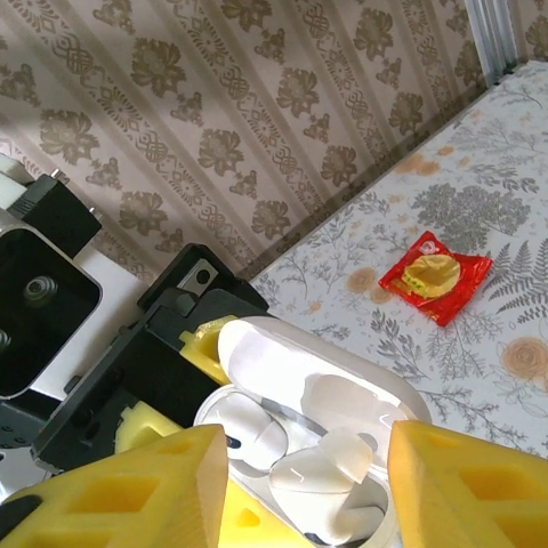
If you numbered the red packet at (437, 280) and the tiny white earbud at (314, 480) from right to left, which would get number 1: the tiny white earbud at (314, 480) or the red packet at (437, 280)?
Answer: the red packet
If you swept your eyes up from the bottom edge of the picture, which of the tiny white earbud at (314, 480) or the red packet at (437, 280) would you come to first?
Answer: the tiny white earbud
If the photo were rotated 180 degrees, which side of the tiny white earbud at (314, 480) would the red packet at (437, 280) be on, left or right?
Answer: left
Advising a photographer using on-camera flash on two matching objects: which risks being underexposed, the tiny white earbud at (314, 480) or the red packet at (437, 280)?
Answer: the red packet
